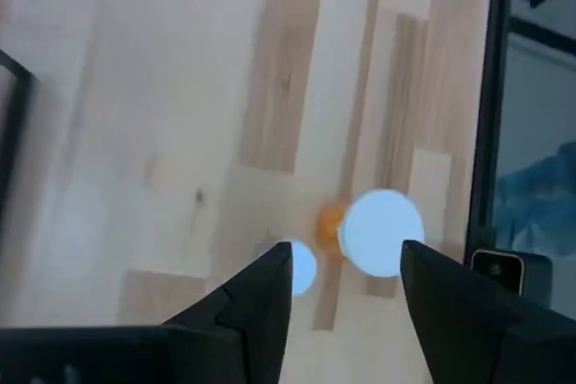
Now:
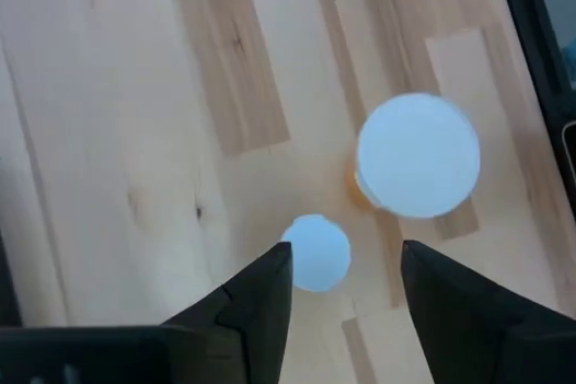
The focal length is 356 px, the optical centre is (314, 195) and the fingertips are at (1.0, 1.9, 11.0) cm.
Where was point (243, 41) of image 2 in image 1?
[290, 86]
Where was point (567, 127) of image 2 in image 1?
[478, 252]
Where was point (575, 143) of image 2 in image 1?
[478, 265]
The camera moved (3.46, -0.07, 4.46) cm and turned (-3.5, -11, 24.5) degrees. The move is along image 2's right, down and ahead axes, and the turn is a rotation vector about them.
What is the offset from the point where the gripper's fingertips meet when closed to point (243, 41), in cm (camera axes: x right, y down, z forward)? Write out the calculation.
Match in image 1: (290, 86)
Lens distortion: small
With the camera's turn undone = (290, 86) rotated by (3.5, 11, -24.5) degrees = (308, 69)
Shift in x = 308 - 243 = 65 px
Pixels from centre = 308 - 314 = -6 px
Depth = (focal length · move right - pixels from centre · move ahead) / shift = (356 · 3.46 - (-6) · 4.46) / 65 = (1231.76 - (-26.76)) / 65 = 1258.52 / 65 = 19.4 cm
Right of the camera = (x - centre x) · depth / focal length = (243 - 314) · 19.4 / 356 = -3.9 cm
Down from the camera = (y - centre y) · depth / focal length = (41 - 195) · 19.4 / 356 = -8.4 cm
From the fingertips = (right, down, depth) - fingertips = (-3.9, -8.4, 19.4) - (1.0, 1.9, 11.0) = (-4.9, -10.3, 8.4) cm
Would closing now pinch that exact spot? no
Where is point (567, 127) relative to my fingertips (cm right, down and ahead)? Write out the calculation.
Match in image 1: (478, 252)
Lens distortion: small
With the camera's turn undone = (478, 252) rotated by (3.5, 11, -24.5) degrees = (573, 139)
Shift in y = 139 - 127 = 12 px
Pixels from centre = 139 - 195 = -56 px
Depth = (focal length · move down - pixels from centre · move ahead) / shift = (356 · (-0.07) - (-56) · 4.46) / 12 = (-24.92 - (-249.76)) / 12 = 224.84 / 12 = 18.7 cm
Right of the camera ≈ 13.5 cm
Down from the camera ≈ -3.7 cm
From the fingertips = (right, down, depth) - fingertips = (13.5, -3.7, 18.7) - (1.0, 1.9, 11.0) = (12.5, -5.6, 7.7) cm
Would closing now pinch that exact spot? no
